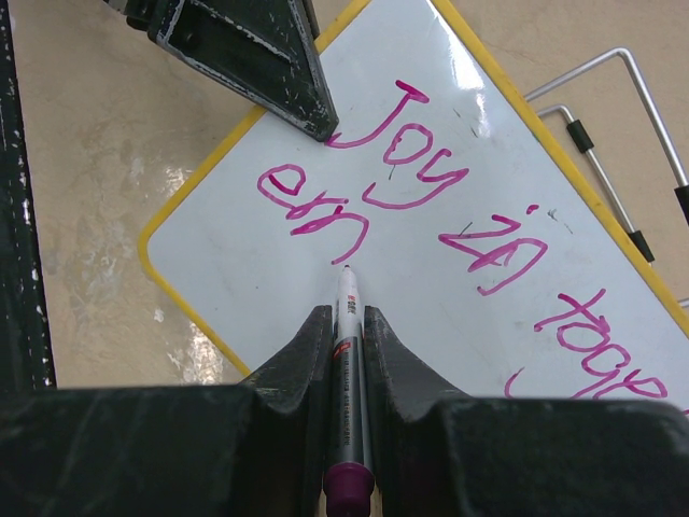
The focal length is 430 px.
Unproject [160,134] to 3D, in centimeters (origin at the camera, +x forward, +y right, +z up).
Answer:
(30.8, -14.1, 9.6)

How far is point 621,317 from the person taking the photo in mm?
197

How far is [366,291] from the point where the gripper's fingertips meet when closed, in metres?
0.069

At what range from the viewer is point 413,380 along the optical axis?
0.084m

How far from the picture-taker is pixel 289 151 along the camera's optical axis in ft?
0.669

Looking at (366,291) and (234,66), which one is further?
(366,291)

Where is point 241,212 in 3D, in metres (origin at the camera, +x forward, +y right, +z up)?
(0.218, -0.058, 0.027)

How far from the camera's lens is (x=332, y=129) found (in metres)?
0.194

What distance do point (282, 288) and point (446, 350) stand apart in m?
0.092

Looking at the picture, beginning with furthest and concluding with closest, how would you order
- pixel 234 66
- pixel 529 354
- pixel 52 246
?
pixel 52 246, pixel 529 354, pixel 234 66

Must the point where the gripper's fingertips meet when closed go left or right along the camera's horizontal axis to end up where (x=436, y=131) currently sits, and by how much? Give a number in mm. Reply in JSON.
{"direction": "right", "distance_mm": 39}

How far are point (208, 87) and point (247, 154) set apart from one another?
14.5 cm

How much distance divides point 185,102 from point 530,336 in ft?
0.929

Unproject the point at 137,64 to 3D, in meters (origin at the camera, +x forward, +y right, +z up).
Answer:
(0.313, -0.162, 0.150)

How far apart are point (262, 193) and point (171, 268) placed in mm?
70

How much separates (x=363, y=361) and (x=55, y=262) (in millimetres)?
269

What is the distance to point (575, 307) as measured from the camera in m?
0.199

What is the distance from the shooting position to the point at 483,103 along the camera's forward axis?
0.593 ft

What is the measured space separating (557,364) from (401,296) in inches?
3.33

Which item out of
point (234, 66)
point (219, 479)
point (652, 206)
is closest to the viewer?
point (219, 479)

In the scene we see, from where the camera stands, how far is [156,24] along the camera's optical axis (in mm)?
174

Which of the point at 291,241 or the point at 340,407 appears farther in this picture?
the point at 291,241

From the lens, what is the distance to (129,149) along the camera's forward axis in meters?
0.304

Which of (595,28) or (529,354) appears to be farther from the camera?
(595,28)

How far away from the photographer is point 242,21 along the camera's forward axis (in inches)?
6.98

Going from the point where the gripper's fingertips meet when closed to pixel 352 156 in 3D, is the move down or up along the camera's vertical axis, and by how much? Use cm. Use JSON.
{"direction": "up", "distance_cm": 6.9}

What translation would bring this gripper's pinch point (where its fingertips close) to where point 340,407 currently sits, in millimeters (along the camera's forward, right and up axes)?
(-51, -2, -15)
